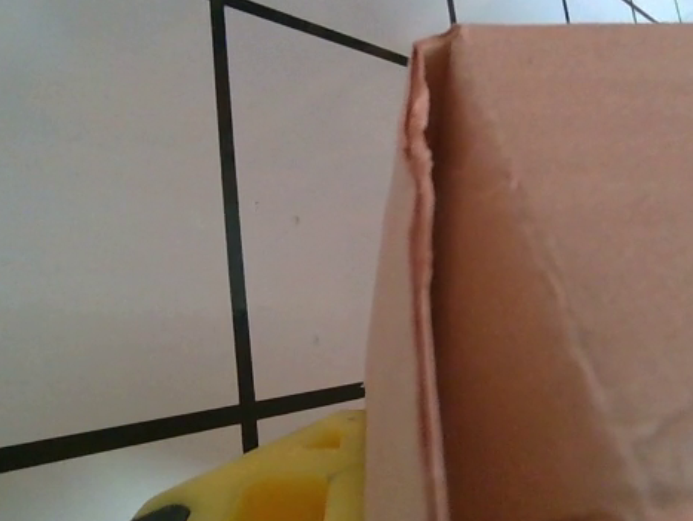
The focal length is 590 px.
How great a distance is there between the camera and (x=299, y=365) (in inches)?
5.54

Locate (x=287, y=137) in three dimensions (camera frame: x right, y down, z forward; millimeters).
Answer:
(-15, -32, 151)

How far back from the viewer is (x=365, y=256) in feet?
0.53

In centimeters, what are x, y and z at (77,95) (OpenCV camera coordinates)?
(-5.3, -3.3, 11.7)

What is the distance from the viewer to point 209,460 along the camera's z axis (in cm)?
12.2

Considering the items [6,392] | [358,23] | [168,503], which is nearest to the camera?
[168,503]

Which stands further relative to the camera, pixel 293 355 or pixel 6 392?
pixel 293 355

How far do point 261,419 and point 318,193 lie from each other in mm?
58

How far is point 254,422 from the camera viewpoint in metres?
0.13

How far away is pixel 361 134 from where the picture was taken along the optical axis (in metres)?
0.17

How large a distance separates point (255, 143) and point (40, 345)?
0.216 feet

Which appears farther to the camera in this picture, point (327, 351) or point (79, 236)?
point (327, 351)

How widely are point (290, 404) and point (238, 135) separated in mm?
64

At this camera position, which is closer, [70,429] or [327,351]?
[70,429]

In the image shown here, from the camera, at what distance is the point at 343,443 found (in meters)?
0.08

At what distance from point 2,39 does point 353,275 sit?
9.3 centimetres

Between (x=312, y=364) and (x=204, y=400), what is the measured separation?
2.9 cm

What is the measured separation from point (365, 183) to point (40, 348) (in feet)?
0.30

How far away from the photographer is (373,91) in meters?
0.18

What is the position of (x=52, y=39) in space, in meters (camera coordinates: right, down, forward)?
(-0.058, -0.044, 0.116)

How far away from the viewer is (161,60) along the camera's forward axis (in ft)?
0.43

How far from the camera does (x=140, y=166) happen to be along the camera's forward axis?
0.404 feet

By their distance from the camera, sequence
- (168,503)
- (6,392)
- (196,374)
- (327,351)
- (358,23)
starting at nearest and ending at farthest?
(168,503) < (6,392) < (196,374) < (327,351) < (358,23)
